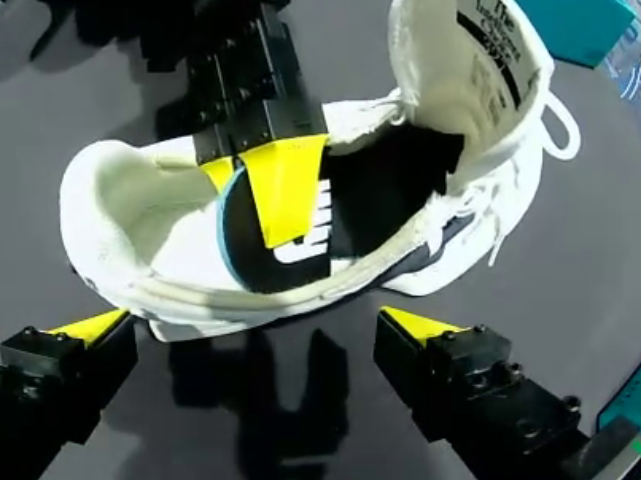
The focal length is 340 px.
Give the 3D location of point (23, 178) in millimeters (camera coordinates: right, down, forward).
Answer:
(-218, -39, 175)

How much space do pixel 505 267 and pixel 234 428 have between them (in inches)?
8.20

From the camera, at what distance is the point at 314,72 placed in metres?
0.247

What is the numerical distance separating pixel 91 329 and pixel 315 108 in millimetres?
101

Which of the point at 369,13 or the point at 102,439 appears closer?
the point at 102,439

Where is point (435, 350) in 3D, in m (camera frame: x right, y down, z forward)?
(0.031, 0.029, 0.083)

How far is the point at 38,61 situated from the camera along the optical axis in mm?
205

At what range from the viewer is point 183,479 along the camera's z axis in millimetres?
149

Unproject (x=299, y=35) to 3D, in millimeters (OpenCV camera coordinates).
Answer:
(-12, -179, 259)

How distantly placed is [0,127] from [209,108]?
0.241 meters

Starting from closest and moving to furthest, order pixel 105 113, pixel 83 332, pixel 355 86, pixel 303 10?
pixel 83 332 < pixel 105 113 < pixel 355 86 < pixel 303 10

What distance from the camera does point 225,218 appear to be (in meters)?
0.111

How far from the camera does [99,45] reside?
0.222 m

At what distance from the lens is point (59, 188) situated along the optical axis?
0.593 ft

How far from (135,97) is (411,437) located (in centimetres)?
30.8

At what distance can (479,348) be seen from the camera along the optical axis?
0.078 meters

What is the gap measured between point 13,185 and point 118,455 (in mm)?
208

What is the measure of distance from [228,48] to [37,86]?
247 mm

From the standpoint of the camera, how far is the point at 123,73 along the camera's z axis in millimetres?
217

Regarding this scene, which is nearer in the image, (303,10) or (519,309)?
(519,309)

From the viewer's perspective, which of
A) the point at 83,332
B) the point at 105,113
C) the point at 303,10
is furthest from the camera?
the point at 303,10

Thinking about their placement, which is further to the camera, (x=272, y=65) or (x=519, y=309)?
(x=519, y=309)

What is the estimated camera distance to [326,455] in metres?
0.169
